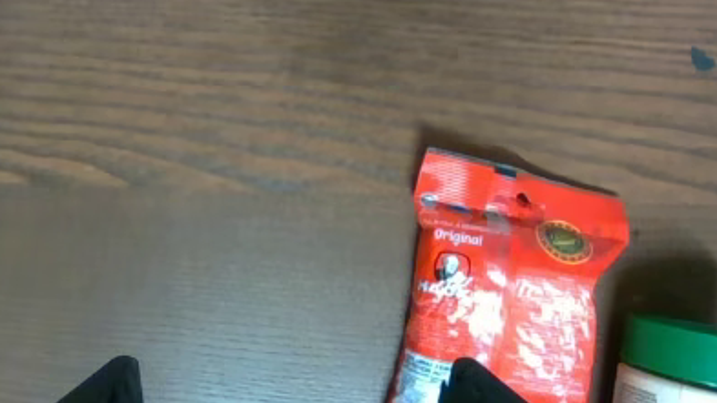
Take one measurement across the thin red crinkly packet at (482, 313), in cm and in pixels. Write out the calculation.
Physical span ≈ 9.1 cm
Edge pixels: (412, 302), (595, 331)
Span in the image = √((595 − 412)² + (331 − 302)²) = 185 px
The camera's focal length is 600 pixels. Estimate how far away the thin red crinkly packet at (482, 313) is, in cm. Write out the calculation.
Distance from the camera = focal length × physical span ÷ span in the image = 600 × 9.1 ÷ 185 = 29.5 cm
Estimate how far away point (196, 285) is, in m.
0.341
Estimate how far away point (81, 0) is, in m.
0.355
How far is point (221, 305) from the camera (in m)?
0.340
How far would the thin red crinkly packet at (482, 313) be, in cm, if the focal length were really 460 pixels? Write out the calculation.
Distance from the camera = focal length × physical span ÷ span in the image = 460 × 9.1 ÷ 185 = 22.6 cm
